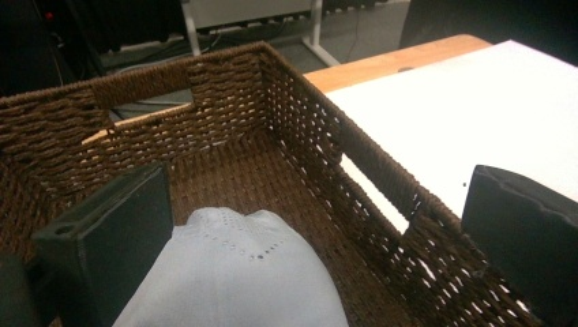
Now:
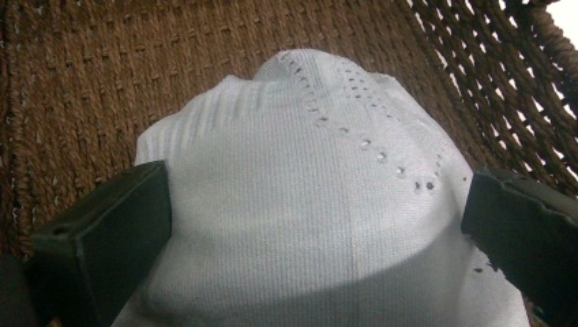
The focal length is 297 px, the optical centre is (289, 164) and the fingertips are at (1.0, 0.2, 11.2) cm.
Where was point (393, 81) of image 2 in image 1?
[266, 213]
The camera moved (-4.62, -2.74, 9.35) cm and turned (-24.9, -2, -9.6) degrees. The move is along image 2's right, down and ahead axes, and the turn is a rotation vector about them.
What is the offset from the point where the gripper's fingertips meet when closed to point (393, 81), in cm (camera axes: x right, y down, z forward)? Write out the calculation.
In image 1: (266, 213)
Lens distortion: small
Corrected for the turn = (266, 213) rotated by (24.9, 2, 9.6) degrees = (279, 78)
Parallax in x = 279 − 393 = -114 px
Pixels from centre = 279 − 289 = -10 px
Depth = (focal length × move right − pixels from centre × move ahead) / parallax = (297 × (-4.62) − (-10) × 9.35) / (-114) = (-1372.14 − (-93.5)) / (-114) = -1278.64 / (-114) = 11.2 cm
Right of the camera = (x − centre x) × depth / focal length = (393 − 289) × 11.2 / 297 = 3.9 cm
Down from the camera = (y − centre y) × depth / focal length = (81 − 164) × 11.2 / 297 = -3.1 cm
Offset = (right, down, depth) − fingertips = (3.9, -3.1, 11.2) − (1.0, 0.2, 11.2) = (2.9, -3.3, 0.0) cm
Would the fingertips close on that exact spot? no
